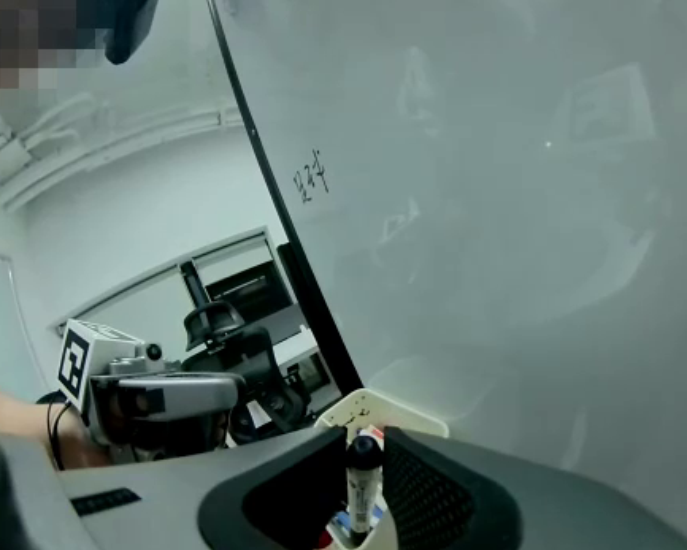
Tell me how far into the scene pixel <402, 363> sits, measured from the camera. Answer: 159 millimetres
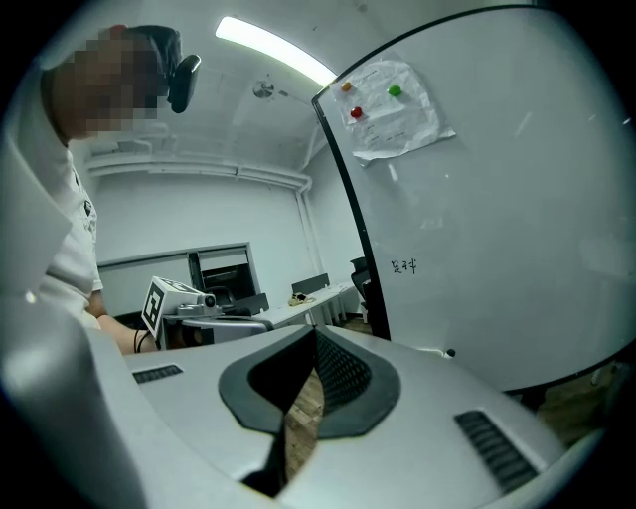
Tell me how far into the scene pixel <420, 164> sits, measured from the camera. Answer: 226 millimetres
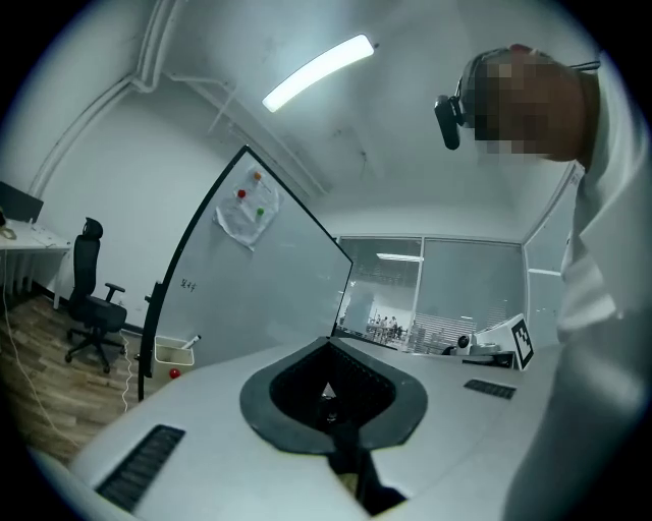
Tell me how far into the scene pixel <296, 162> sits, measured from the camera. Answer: 2532 millimetres
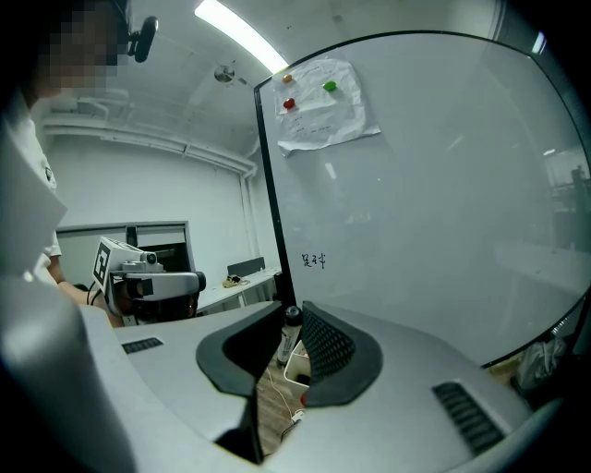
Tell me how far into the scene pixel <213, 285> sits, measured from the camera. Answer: 1922 millimetres
